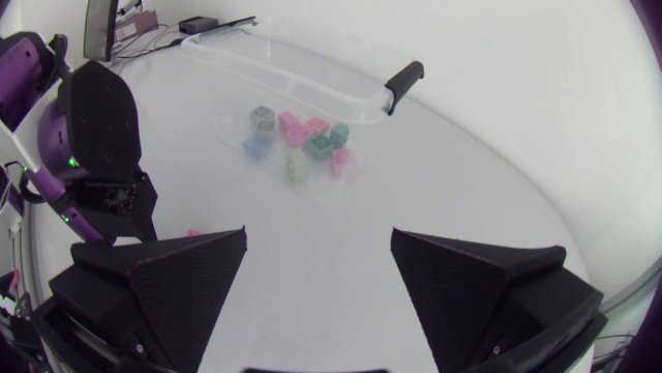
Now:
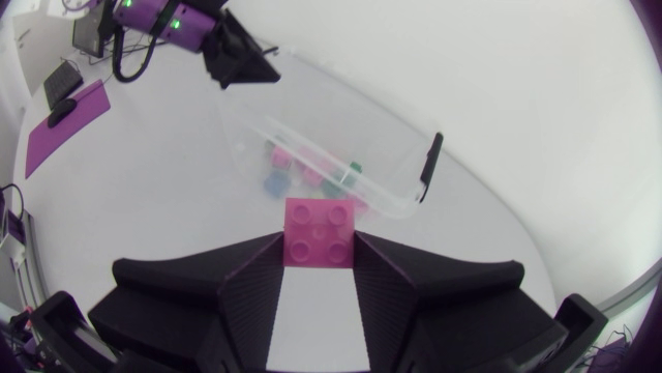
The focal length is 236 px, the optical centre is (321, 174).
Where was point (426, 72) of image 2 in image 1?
[417, 38]
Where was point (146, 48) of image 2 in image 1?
[151, 52]
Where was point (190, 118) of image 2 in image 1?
[184, 101]
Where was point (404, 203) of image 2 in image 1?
[361, 103]
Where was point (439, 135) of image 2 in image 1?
[417, 63]
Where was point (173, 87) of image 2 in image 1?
[172, 79]
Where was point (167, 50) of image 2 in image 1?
[170, 52]
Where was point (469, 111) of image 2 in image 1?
[467, 72]
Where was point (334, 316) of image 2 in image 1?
[310, 287]
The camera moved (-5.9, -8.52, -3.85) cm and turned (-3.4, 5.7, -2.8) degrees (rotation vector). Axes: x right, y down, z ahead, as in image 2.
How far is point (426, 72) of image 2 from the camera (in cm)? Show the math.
In image 1: (417, 38)
Lens distortion: too large to triangulate
Depth: about 48.7 cm
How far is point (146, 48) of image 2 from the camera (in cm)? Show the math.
In image 1: (151, 52)
Lens distortion: too large to triangulate
Depth: about 61.3 cm
